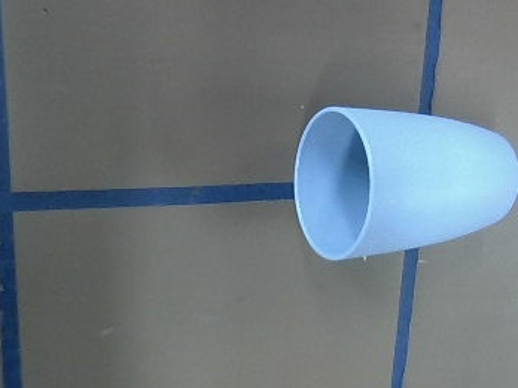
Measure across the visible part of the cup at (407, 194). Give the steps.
Actual size ≈ 6.9 cm
Opposite edges: (407, 113), (407, 247)
Size in pixels = 247 − 113 = 134 px
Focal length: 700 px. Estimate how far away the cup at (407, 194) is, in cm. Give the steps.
Depth = focal length × actual size / size in pixels = 700 × 6.9 / 134 = 36.0 cm
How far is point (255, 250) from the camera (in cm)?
40.4
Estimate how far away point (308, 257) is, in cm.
41.5
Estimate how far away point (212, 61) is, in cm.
36.7
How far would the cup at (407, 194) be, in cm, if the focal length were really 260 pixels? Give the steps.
Depth = focal length × actual size / size in pixels = 260 × 6.9 / 134 = 13.4 cm
